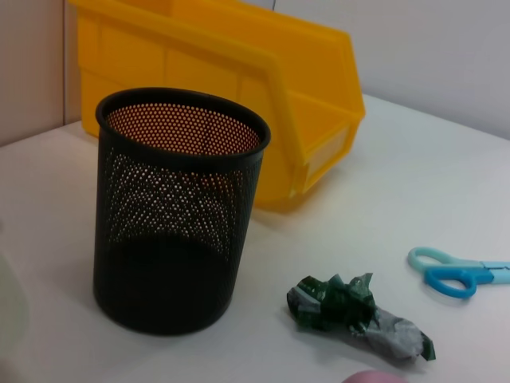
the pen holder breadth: 0.075 m.
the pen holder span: 0.130 m.
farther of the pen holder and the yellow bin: The yellow bin.
